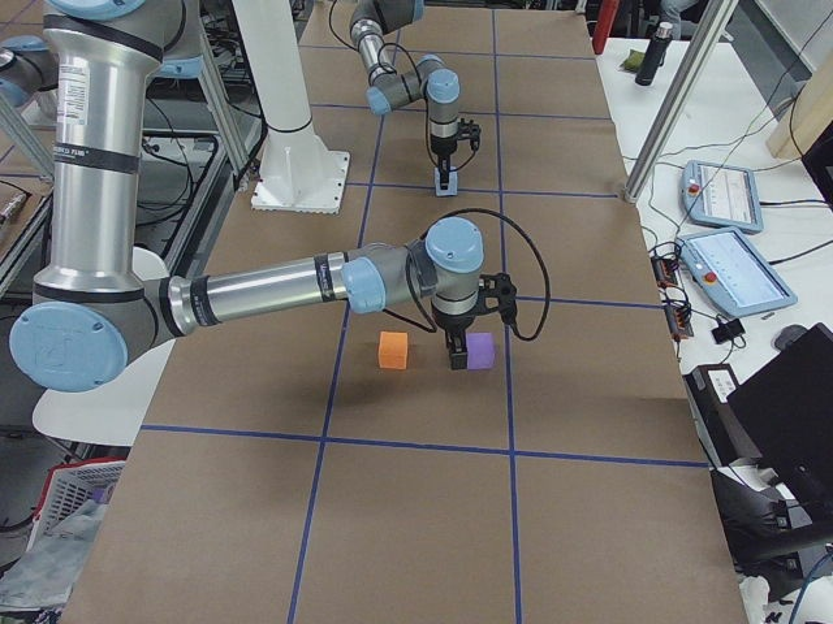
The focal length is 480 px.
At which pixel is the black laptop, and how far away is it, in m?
(786, 410), 0.867 m
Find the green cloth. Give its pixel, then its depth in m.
(635, 57), 2.029 m
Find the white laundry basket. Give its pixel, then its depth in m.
(67, 486), 1.619 m
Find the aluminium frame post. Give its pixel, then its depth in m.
(713, 24), 1.019 m
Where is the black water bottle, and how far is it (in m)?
(651, 61), 1.928 m
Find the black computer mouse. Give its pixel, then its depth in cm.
(786, 334), 125.7 cm
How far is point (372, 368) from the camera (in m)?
1.115
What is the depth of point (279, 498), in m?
0.949
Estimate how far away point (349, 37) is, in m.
1.437
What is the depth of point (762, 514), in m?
0.983
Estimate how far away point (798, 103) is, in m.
1.599
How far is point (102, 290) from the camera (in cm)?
56.6
